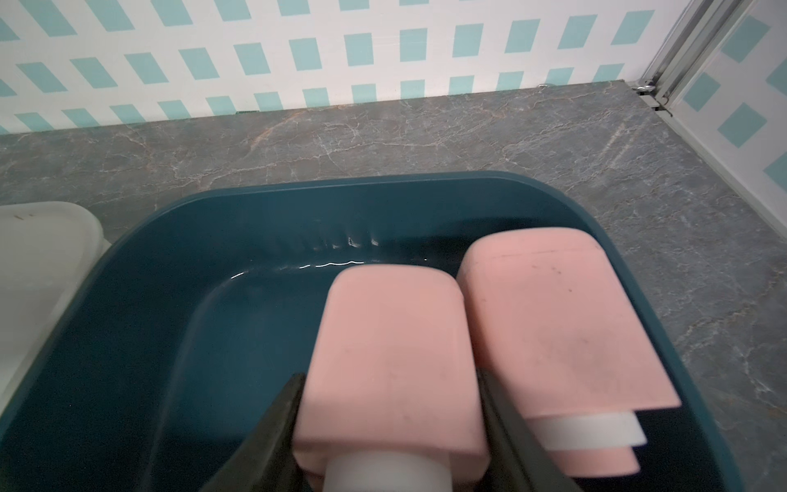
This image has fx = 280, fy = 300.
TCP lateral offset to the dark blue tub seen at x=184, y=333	left: 5.0 in
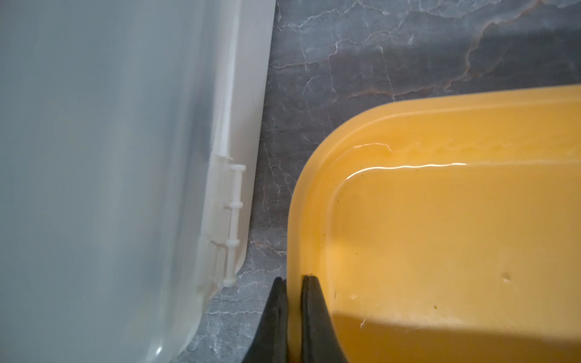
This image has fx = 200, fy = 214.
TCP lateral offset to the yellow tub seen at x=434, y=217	right: 3.5 in
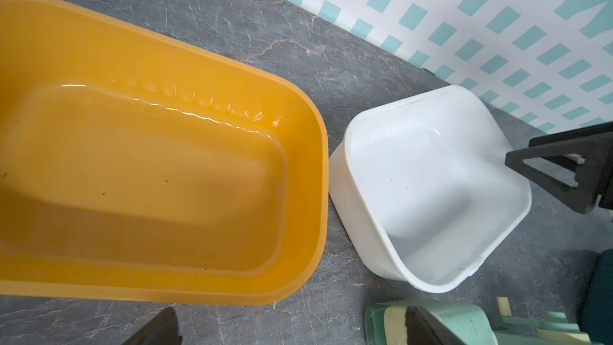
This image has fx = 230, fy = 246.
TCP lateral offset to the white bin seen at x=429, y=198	right: 7.2 in
